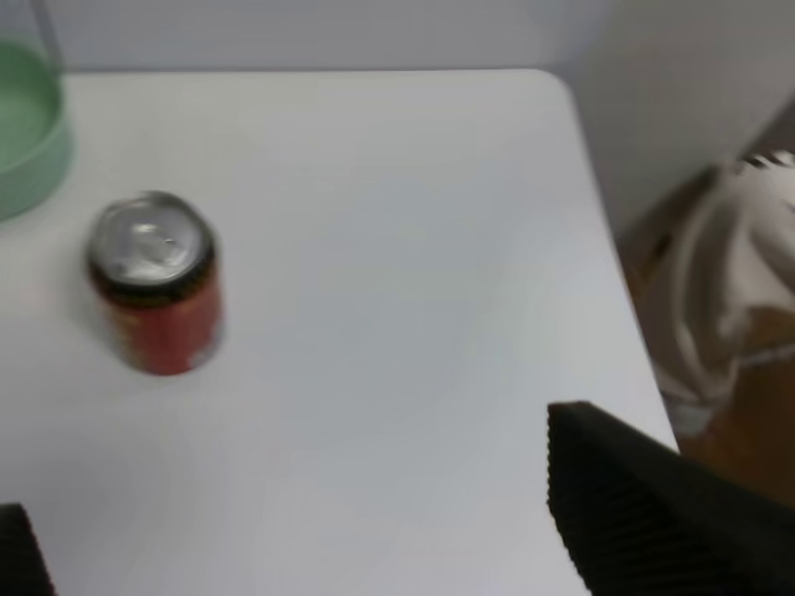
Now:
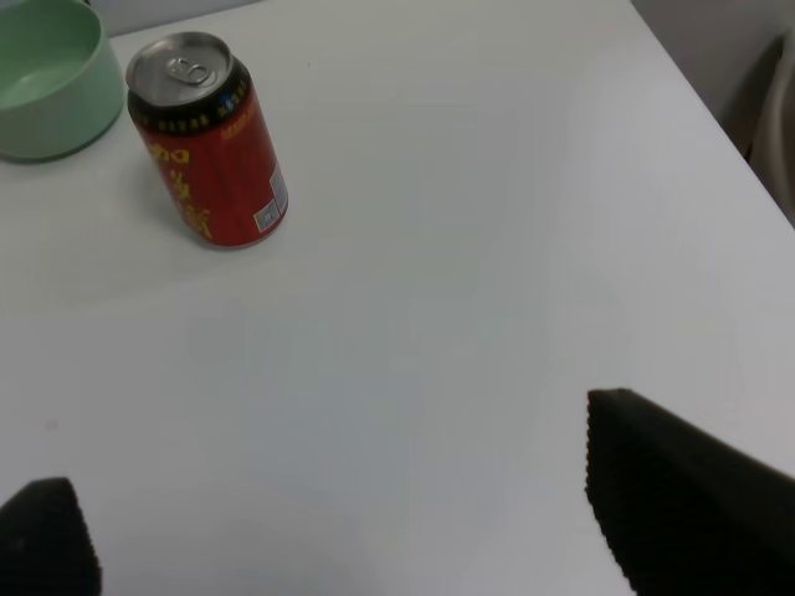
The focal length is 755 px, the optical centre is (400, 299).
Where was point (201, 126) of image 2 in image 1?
[159, 303]
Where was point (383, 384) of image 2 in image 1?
[288, 562]
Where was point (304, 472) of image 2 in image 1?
out of view
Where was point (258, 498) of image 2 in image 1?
out of view
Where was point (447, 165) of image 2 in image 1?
[402, 309]
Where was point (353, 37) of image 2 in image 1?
[339, 122]
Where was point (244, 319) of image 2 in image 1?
[165, 459]
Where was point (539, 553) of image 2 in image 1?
out of view
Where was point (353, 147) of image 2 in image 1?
[313, 265]
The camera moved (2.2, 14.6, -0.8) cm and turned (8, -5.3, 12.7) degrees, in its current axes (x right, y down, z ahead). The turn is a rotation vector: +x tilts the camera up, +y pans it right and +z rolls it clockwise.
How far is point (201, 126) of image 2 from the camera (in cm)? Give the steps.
Match in image 1: (159, 303)
Lens distortion: small
Without the rotation = (159, 303) rotated by (-8, 5.3, -12.7) degrees = (249, 452)
Parallax in y = 452 − 126 = 326 px
Pixels from centre = 452 − 299 = 153 px
Depth = (focal length × move down − pixels from centre × move ahead) / parallax = (755 × 14.6 − 153 × (-0.8)) / 326 = (11023 − (-122.4)) / 326 = 11145.4 / 326 = 34.2 cm
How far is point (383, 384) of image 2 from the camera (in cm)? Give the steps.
Match in image 1: (288, 562)
Lens distortion: small
Without the rotation = (288, 562) rotated by (-8, 5.3, -12.7) degrees = (429, 696)
Parallax in y = 696 − 384 = 312 px
Pixels from centre = 696 − 299 = 397 px
Depth = (focal length × move down − pixels from centre × move ahead) / parallax = (755 × 14.6 − 397 × (-0.8)) / 312 = (11023 − (-317.6)) / 312 = 11340.6 / 312 = 36.3 cm
